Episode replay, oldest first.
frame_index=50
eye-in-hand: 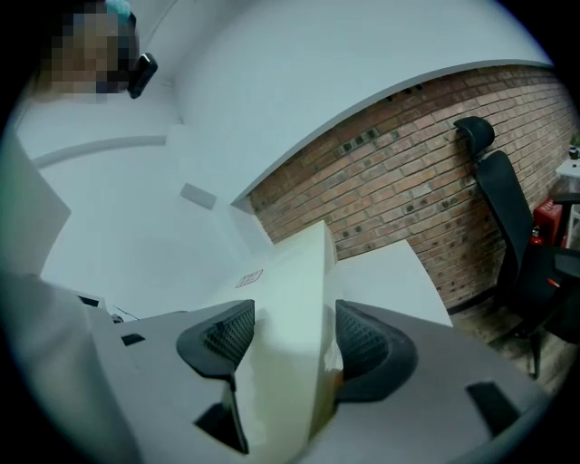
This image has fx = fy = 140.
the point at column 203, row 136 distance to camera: 78.6 cm.
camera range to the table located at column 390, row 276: 49.1 cm.
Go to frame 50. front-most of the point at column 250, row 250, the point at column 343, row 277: The point at column 343, row 277.
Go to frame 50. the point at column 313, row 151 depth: 70.2 cm.
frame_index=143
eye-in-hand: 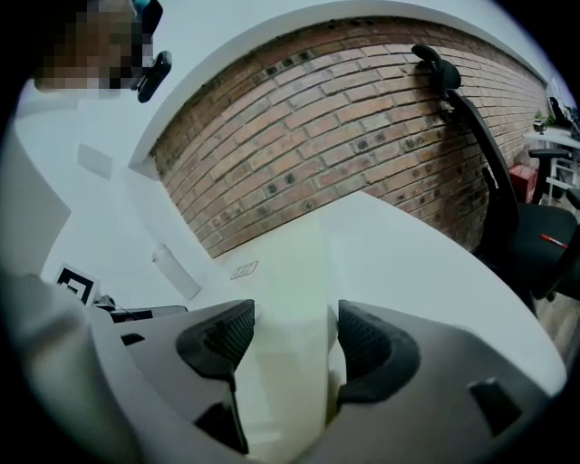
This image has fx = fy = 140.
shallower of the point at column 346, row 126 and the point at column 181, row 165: The point at column 346, row 126.
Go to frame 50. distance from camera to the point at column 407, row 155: 50.4 cm.
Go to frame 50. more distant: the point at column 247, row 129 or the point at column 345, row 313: The point at column 247, row 129.
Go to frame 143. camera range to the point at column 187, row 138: 46.5 cm.
